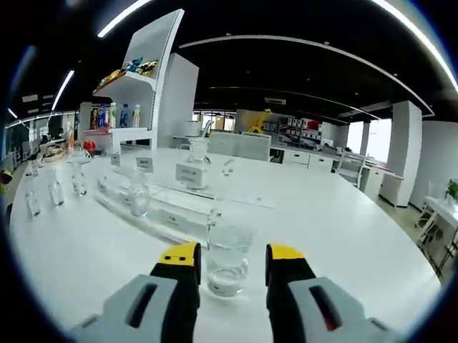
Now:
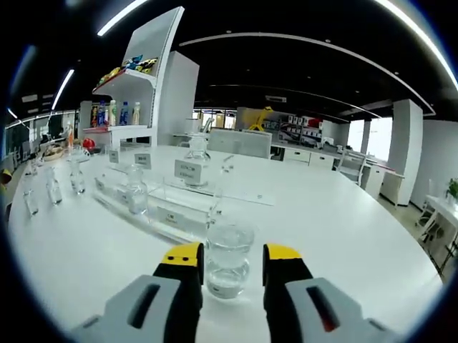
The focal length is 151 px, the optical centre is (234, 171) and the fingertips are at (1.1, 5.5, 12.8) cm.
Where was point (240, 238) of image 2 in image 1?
[240, 239]
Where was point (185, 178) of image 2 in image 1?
[186, 181]
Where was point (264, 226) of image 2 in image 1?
[264, 228]
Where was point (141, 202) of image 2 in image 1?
[143, 205]
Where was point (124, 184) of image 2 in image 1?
[126, 187]
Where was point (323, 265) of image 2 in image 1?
[324, 265]
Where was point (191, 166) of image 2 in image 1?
[192, 170]
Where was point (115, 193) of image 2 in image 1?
[117, 195]
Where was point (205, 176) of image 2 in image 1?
[206, 180]
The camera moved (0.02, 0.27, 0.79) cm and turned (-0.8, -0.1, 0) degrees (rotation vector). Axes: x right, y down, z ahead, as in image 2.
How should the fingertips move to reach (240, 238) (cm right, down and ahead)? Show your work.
Same point in image 1: (240, 239)
Lens distortion: small
With the camera's turn undone = (240, 239) rotated by (0.8, 0.1, 0) degrees = (240, 236)
Shift in y = 236 − 238 = -2 px, too small to triangulate
Depth by eye ≈ 9.9 cm
Right of the camera ≈ 0.4 cm
Down from the camera ≈ 4.7 cm
Offset = (right, down, depth) − fingertips = (0.4, 4.7, 9.9) − (1.1, 5.5, 12.8) = (-0.7, -0.8, -2.9) cm
Would the fingertips close on that exact spot? maybe
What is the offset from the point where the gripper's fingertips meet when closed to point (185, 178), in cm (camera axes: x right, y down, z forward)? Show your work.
Same point in image 1: (186, 181)
Lens distortion: small
With the camera's turn undone = (186, 181) rotated by (0.8, 0.1, 0) degrees = (186, 179)
Shift in x = 186 − 185 = 1 px, too small to triangulate
Depth by eye ≈ 23.0 cm
Right of the camera ≈ -7.7 cm
Down from the camera ≈ 1.0 cm
Offset = (right, down, depth) − fingertips = (-7.7, 1.0, 23.0) − (1.1, 5.5, 12.8) = (-8.8, -4.5, 10.2) cm
Would the fingertips close on that exact spot? no
